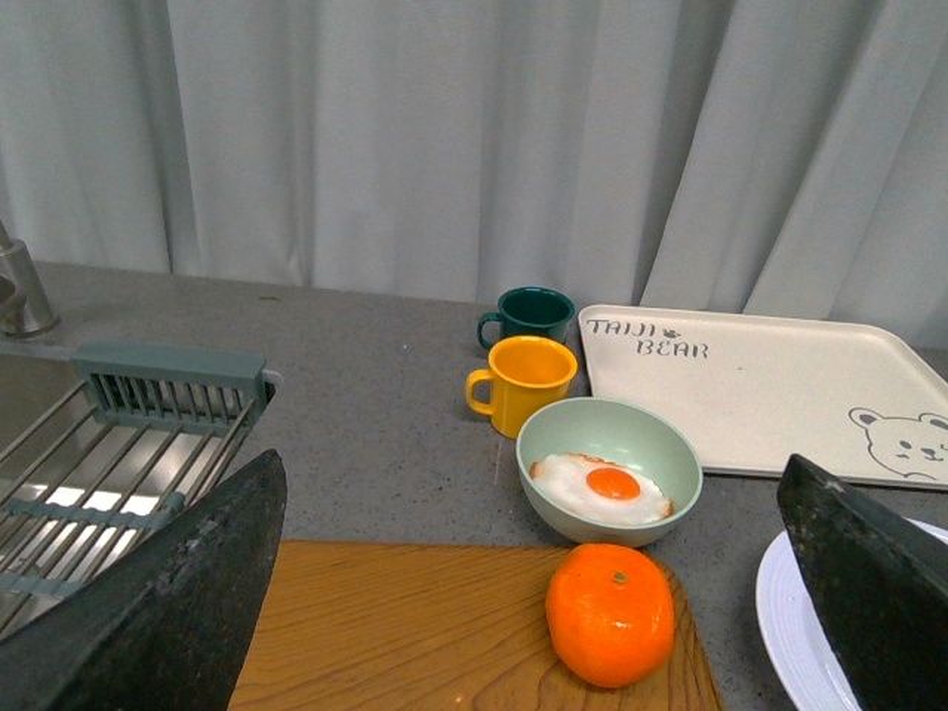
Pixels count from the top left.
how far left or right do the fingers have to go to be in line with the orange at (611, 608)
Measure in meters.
right by 0.064m
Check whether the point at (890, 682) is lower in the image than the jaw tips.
yes
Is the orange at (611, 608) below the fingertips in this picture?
yes
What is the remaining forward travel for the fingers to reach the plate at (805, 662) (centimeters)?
12.6cm
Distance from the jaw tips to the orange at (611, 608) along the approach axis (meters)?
0.129m
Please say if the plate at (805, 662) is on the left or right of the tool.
right
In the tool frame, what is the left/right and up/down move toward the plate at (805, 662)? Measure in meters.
right by 0.180m and down by 0.249m
